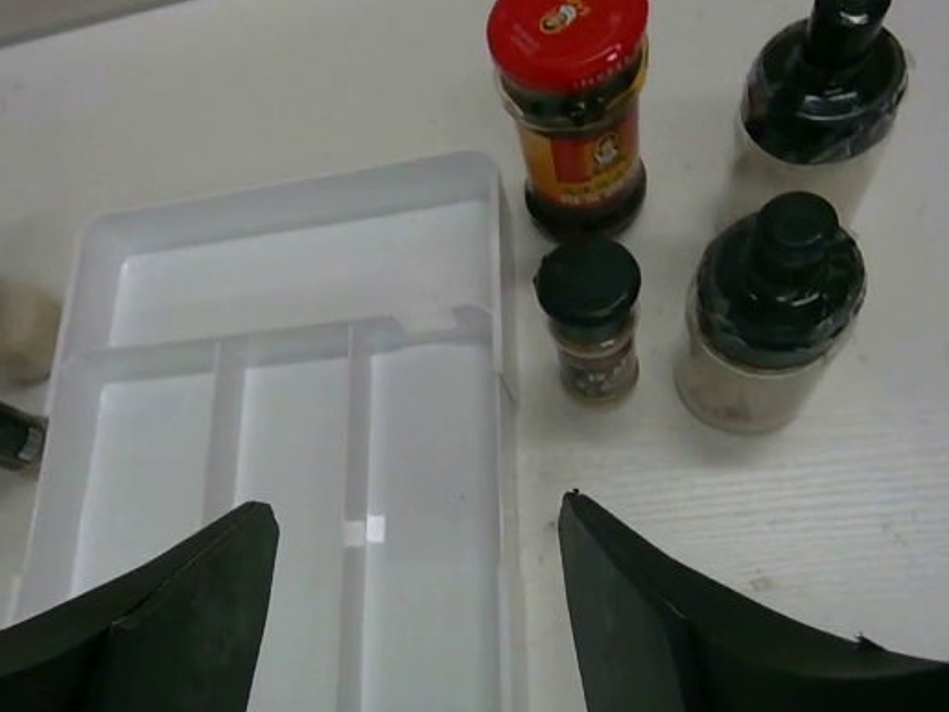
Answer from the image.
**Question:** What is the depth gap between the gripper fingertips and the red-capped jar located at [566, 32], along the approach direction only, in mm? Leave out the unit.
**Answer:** 224

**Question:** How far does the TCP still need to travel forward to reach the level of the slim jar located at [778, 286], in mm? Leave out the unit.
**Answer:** 119

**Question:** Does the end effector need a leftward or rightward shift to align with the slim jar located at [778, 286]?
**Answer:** right

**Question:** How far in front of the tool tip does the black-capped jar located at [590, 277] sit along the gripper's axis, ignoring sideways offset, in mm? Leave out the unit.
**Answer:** 146

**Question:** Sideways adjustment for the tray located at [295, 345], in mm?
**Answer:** left by 75

